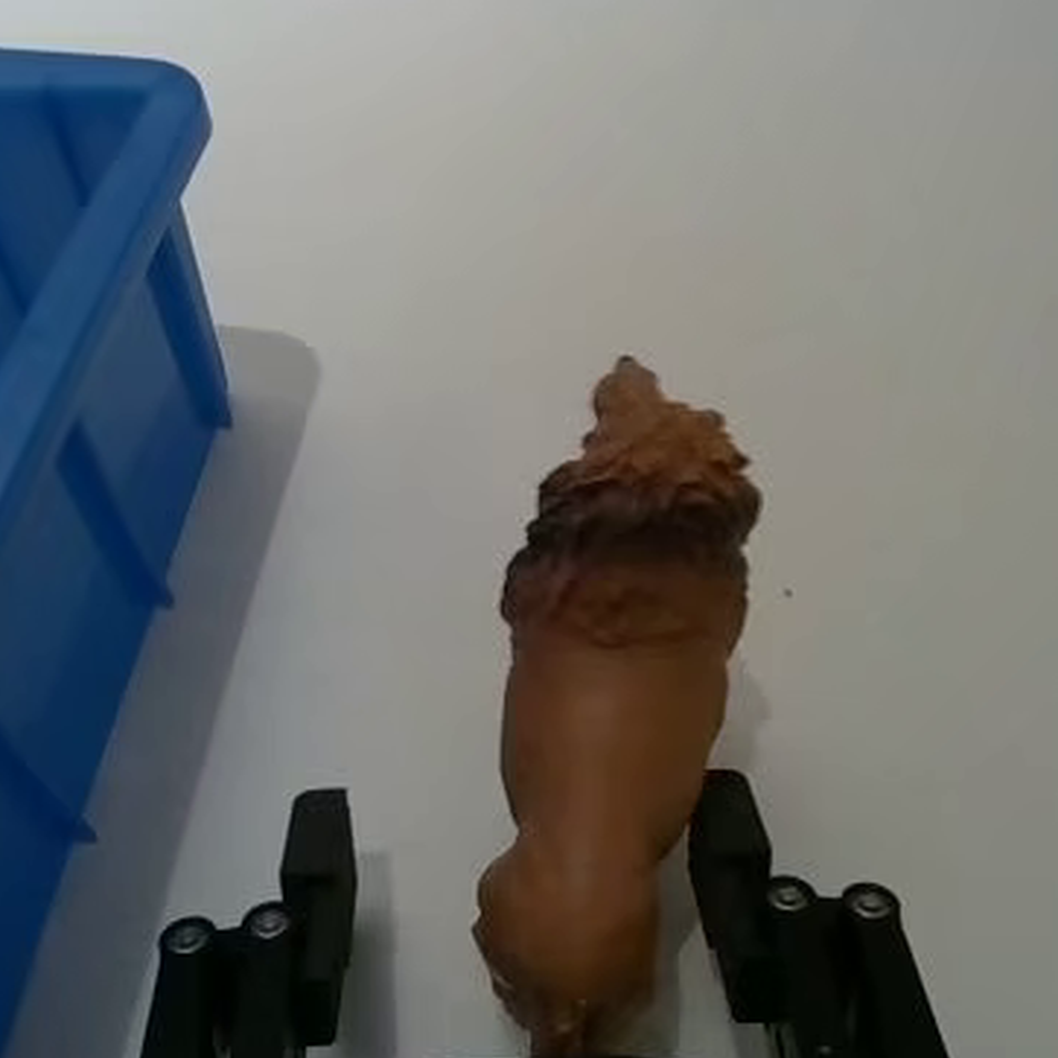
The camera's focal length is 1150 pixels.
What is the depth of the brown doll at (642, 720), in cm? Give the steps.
Real size ≈ 3.0 cm
Endpoints: (504, 691), (718, 736)
Size in pixels = √((718 - 504)² + (736 - 691)²) = 219 px
Depth = focal length · real size / size in pixels = 1150 · 3.0 / 219 = 15.8 cm
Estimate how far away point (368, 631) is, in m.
0.21
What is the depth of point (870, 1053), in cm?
13.2
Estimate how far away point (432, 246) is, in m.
0.29
